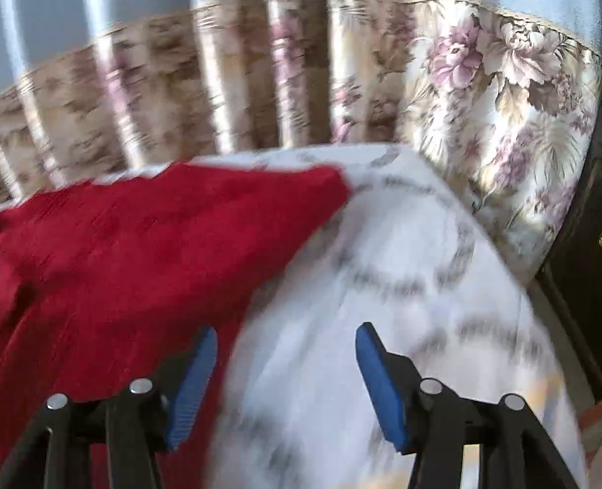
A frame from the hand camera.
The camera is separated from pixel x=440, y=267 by 0.257 m.
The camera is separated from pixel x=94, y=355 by 0.180 m.
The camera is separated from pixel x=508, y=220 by 0.470 m.
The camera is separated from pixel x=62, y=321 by 0.197 m.
